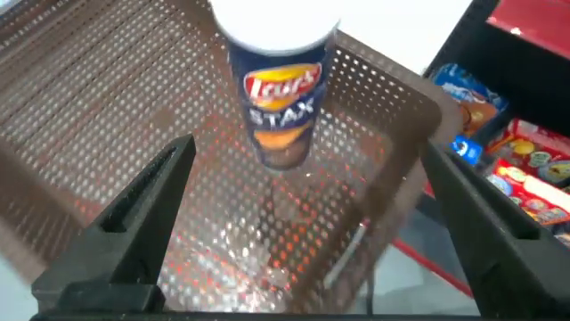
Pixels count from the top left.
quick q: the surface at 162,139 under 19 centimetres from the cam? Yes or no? No.
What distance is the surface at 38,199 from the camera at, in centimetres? 30.0 centimetres.
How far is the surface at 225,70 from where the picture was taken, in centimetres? 38.1 centimetres.
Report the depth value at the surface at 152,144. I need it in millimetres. 347 millimetres.
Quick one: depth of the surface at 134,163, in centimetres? 33.8 centimetres.
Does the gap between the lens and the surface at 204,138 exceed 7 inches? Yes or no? Yes.
